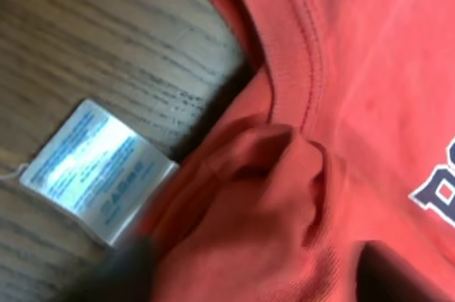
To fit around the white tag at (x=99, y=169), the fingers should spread 1.4 in.
